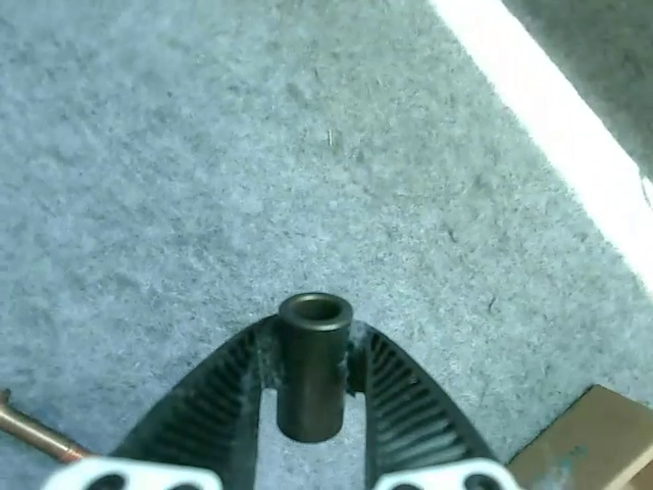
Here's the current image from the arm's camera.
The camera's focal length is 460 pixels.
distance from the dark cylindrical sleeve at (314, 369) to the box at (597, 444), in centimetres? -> The distance is about 17.0 cm.
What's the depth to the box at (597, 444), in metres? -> Close to 0.212 m.
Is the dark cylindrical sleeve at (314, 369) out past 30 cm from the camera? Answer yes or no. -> No
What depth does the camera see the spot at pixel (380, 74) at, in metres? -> I'd estimate 0.227 m.
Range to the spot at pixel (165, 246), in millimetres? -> Maybe 218 mm.
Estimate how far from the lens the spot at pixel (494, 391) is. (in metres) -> 0.239 m from the camera.
